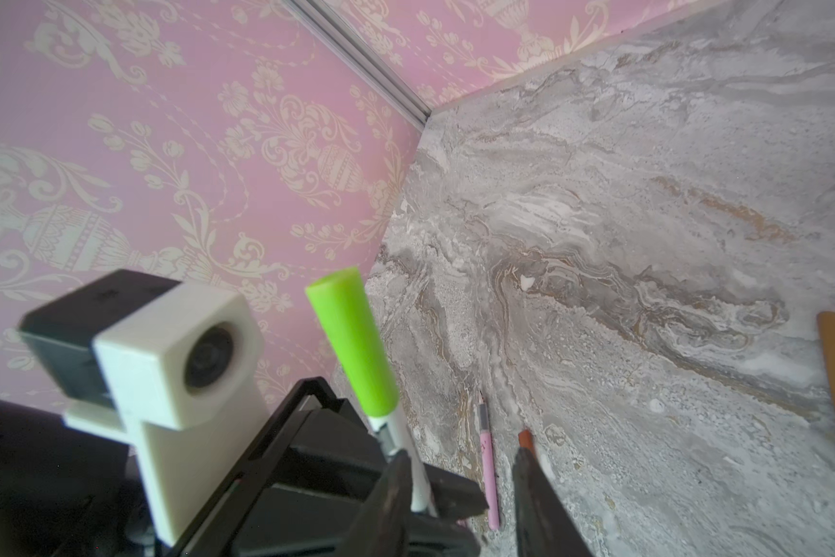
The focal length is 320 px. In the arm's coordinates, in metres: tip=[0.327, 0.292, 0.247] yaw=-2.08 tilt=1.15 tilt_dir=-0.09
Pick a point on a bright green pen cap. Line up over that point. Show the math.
Bright green pen cap: pixel (355, 340)
Going straight down, the gripper lands at: (662, 480)
Error right in the image ~ 0.003 m
Error up in the image ~ 0.023 m
Image right, in the arm's axes = (cos(yaw), sin(yaw)) = (cos(-2.08), sin(-2.08)) = (-0.487, -0.873)
Image up, in the arm's axes = (-sin(yaw), cos(yaw)) = (0.873, -0.487)
Move = error right * image right + error up * image up = 0.003 * (-0.487, -0.873) + 0.023 * (0.873, -0.487) = (0.019, -0.014) m
Goal = tip + move = (0.327, 0.292) + (0.019, -0.014) = (0.346, 0.278) m
Distance to move = sqrt(0.019**2 + (-0.014)**2) = 0.024 m
Lined up before moving (within 0.02 m)? 0.024 >= 0.02, so no
